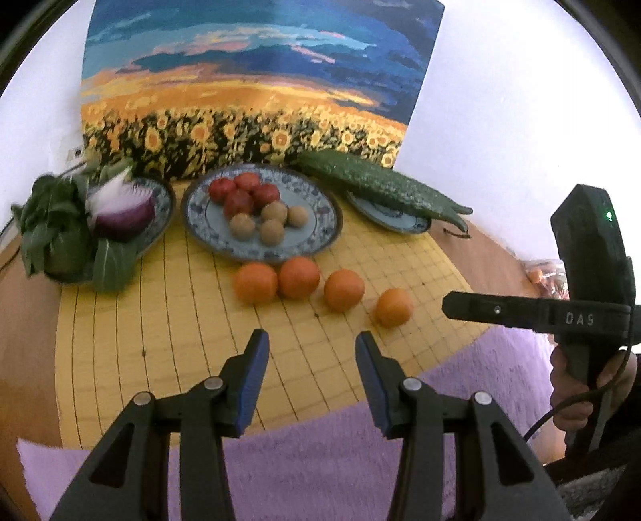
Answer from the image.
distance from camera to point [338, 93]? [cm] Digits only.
27.3

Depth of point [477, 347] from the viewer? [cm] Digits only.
21.5

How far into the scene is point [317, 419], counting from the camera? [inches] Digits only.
5.7

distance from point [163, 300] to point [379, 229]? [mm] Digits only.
264

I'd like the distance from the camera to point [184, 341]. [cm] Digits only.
16.0

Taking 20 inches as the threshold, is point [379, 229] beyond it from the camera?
no

